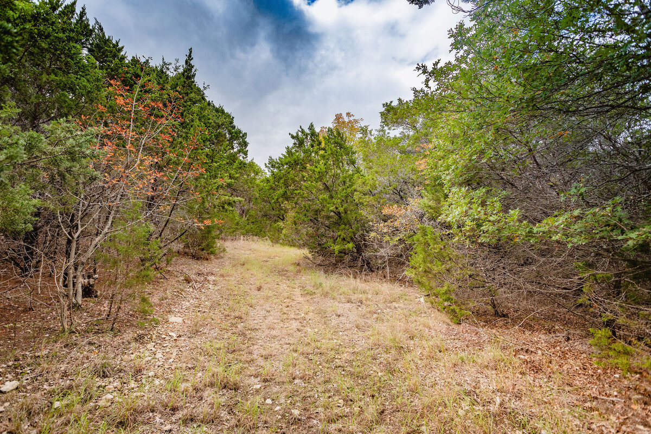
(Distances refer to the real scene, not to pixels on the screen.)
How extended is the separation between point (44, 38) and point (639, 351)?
42.4ft

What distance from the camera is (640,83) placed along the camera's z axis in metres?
2.84

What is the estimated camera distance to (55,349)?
10.8ft

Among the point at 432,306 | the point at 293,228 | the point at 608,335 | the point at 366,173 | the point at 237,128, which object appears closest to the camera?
the point at 608,335

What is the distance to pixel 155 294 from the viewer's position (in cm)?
621

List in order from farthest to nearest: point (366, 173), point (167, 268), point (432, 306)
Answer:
point (366, 173)
point (167, 268)
point (432, 306)

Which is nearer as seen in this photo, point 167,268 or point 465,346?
point 465,346

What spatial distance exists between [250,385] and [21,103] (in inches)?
352

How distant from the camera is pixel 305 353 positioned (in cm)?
396

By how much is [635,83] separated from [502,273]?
3.33 meters

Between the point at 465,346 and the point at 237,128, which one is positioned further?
the point at 237,128

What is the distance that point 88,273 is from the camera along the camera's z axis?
4859mm

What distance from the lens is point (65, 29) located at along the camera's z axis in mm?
6434

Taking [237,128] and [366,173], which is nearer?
[366,173]

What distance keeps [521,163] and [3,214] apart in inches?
336

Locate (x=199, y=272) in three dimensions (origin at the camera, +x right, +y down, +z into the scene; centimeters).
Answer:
(-491, 217, 886)

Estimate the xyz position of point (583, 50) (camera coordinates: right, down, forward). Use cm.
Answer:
(316, -204, 278)

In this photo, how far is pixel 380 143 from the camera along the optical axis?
12.1 m

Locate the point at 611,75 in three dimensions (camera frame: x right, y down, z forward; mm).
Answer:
(3392, -1685, 2693)

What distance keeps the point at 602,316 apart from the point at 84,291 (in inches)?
367

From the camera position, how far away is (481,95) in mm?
3641

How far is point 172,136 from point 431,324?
11054 mm

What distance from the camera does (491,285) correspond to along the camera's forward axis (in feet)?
14.8
